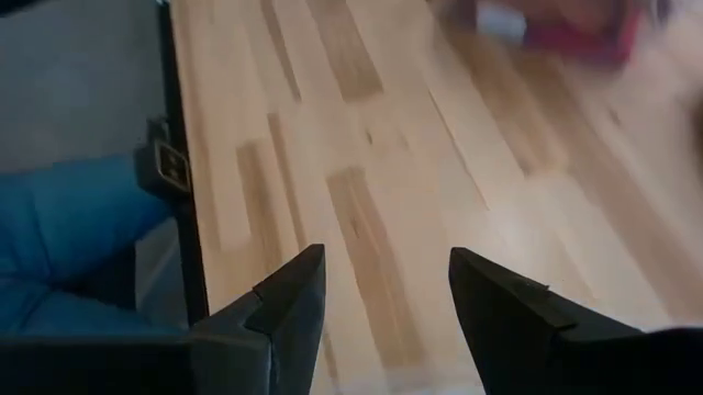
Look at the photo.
Next: point [452, 167] or point [84, 147], which is closer to the camera?

Point [452, 167] is in front.

I'm wondering how far point [659, 142] is from point [439, 213].

Best guess: 20.6 cm.

Under 57 cm from the camera, point [430, 130]? Reply YES or NO.

YES

I'm wondering how far point [452, 167] is from point [430, 130].

Close to 4.8 cm.

Is point [79, 251] nearer to the camera than point [439, 213], or the other way round?

Point [439, 213], by the look of it.

Tell me the distance from the camera to point [659, 142].

31.5 cm from the camera.

